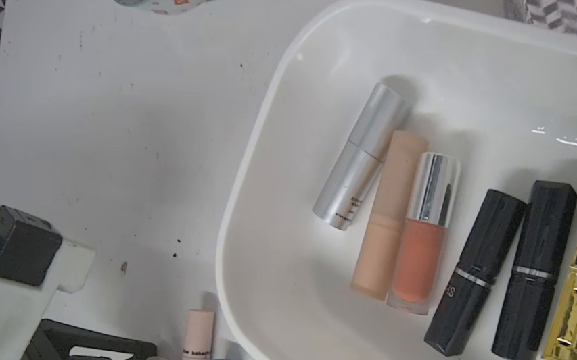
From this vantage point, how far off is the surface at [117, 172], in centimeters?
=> Roughly 43.2 centimeters from the viewpoint.
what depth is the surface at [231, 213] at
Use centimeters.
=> Roughly 24.3 centimeters.
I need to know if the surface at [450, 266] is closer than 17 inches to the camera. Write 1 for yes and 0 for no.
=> 1
